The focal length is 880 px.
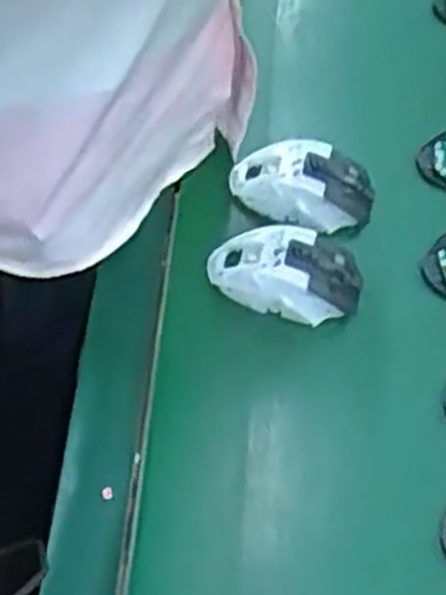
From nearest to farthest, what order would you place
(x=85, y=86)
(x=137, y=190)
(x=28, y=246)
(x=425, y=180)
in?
1. (x=85, y=86)
2. (x=28, y=246)
3. (x=137, y=190)
4. (x=425, y=180)

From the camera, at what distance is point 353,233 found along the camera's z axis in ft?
2.433

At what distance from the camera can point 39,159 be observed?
1.950 ft

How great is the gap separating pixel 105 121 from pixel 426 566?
36.3cm

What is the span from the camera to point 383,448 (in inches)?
24.60

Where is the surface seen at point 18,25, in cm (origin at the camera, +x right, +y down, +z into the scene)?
(-12.1, -15.9, 53.4)

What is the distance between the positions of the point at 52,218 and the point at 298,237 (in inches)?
7.35

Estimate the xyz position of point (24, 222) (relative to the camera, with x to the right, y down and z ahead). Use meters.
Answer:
(-0.139, -0.052, 0.618)

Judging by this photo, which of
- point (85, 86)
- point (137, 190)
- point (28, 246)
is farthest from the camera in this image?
point (137, 190)

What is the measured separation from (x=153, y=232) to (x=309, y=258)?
13.5 centimetres

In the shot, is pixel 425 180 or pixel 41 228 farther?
pixel 425 180

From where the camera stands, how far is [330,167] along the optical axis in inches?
28.92

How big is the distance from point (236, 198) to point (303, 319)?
130 mm

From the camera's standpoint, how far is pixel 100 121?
0.591 meters

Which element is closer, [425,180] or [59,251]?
[59,251]

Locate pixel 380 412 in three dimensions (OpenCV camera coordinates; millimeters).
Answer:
(114, 84, 642)

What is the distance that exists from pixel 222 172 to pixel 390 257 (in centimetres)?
15.8

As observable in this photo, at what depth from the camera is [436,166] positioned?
0.782 metres

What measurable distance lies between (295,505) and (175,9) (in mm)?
342

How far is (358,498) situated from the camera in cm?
60.9

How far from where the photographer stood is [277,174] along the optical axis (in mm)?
731

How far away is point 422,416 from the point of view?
639 millimetres

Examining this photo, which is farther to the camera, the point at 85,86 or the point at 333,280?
the point at 333,280
